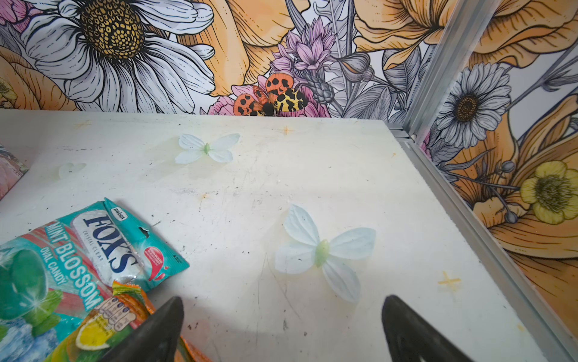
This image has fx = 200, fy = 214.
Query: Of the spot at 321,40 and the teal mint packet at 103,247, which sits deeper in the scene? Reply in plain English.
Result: Measured from the camera, the farther of the spot at 321,40 and the teal mint packet at 103,247 is the spot at 321,40.
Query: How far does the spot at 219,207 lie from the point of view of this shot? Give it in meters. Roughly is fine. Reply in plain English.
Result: The estimated depth of the spot at 219,207 from the camera is 0.25 m.
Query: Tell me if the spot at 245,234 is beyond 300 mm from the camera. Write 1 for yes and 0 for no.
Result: 0
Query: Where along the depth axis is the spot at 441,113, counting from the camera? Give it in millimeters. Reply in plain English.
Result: Looking through the camera, the spot at 441,113 is about 386 mm away.
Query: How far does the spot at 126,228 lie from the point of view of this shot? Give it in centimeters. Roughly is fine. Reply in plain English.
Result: Looking through the camera, the spot at 126,228 is about 21 cm away.
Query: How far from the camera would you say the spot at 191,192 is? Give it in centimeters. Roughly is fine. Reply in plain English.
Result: The spot at 191,192 appears at a camera distance of 27 cm.
